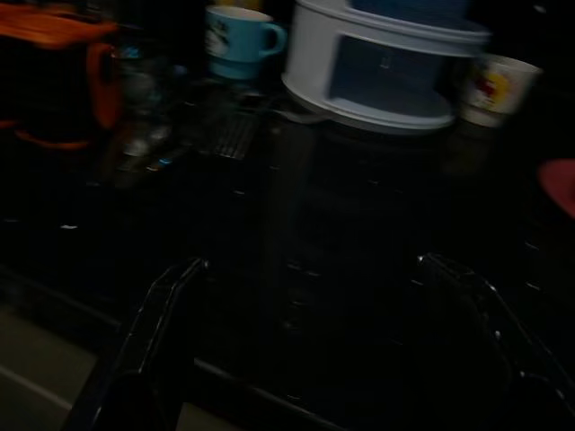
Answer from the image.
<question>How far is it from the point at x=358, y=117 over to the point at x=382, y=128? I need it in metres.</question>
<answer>0.031 metres</answer>
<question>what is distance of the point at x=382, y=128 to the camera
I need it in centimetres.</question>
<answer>43.2 centimetres</answer>
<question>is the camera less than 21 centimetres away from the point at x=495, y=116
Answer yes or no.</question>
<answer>no</answer>
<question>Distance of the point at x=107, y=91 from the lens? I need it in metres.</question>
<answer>0.294 metres</answer>
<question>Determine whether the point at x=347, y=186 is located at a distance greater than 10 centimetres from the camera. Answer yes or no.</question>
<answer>yes</answer>
